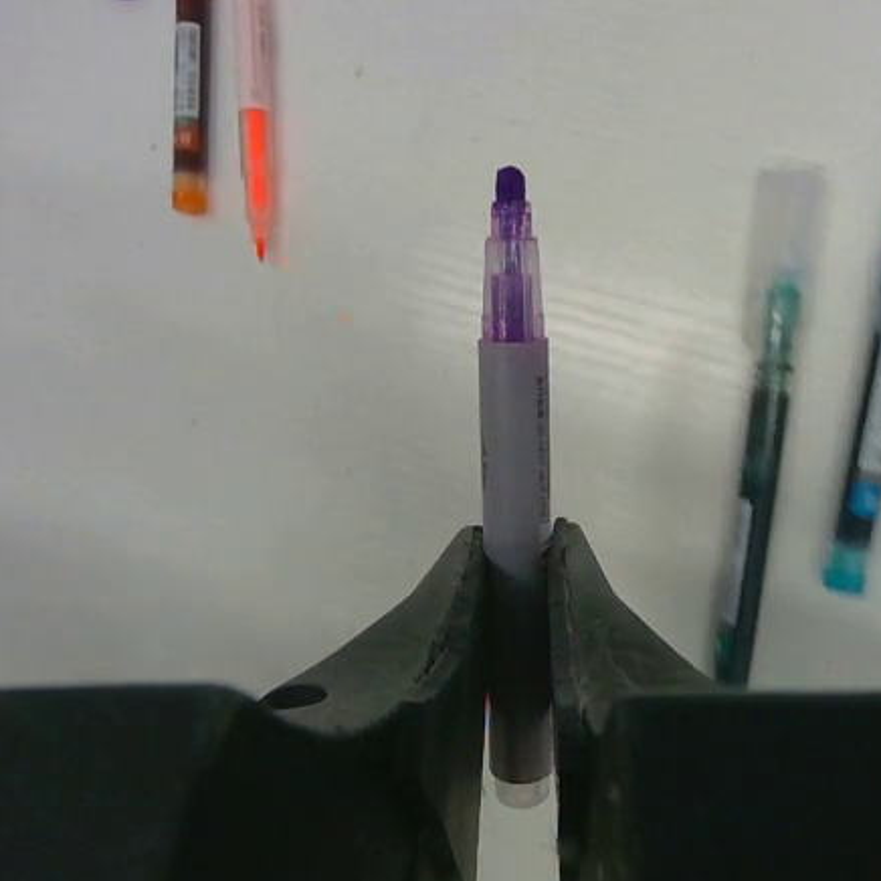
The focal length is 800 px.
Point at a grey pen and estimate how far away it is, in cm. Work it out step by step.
Position in the image: (514, 344)
Opposite edges: (511, 168), (519, 807)
Size in the image = √((519 − 511)² + (807 − 168)²) = 639 px
Actual size ≈ 10.1 cm
Distance = focal length × actual size / size in the image = 800 × 10.1 / 639 = 12.6 cm
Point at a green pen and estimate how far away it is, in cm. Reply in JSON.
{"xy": [787, 203], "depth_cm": 20.1}
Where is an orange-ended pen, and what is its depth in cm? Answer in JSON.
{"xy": [253, 15], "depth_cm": 24.8}
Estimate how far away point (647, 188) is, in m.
0.21
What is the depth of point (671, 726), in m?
0.03
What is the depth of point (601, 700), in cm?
7.2
